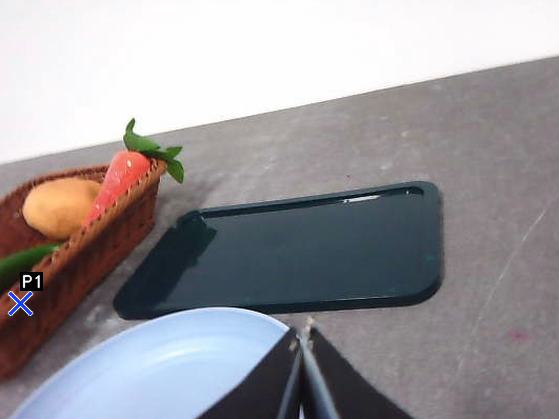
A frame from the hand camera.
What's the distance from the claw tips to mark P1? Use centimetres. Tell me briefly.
Something like 27.8 cm.
